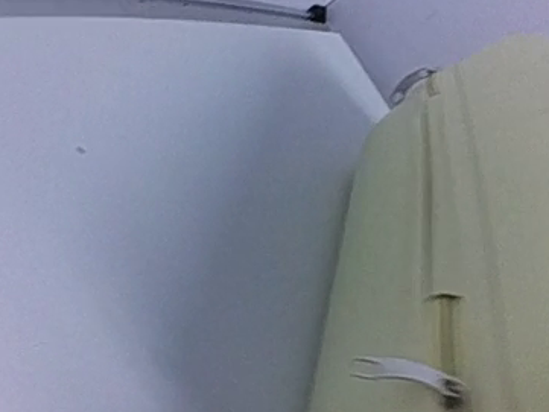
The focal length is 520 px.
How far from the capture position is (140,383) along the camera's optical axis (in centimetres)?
22.6

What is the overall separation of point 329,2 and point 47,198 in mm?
551

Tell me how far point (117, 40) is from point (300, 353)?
9.31 inches

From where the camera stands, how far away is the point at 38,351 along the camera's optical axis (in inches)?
7.82

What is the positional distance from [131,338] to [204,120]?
6.79 inches

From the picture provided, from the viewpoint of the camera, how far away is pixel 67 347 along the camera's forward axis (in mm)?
210

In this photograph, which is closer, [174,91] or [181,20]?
[174,91]

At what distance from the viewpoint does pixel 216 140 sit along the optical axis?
1.170ft

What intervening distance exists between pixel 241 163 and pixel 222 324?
0.416ft

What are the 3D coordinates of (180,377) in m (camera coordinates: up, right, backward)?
(-0.083, -0.047, -0.242)

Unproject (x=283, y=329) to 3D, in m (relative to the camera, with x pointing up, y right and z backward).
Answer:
(-0.075, 0.005, -0.311)

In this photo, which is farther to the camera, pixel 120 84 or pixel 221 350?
pixel 120 84

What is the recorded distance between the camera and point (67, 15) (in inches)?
12.24

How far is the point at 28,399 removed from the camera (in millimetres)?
185

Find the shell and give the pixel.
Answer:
[548,301]

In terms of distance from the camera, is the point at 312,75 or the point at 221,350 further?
the point at 312,75

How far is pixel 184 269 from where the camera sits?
0.28 meters

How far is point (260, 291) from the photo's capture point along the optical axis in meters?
0.32
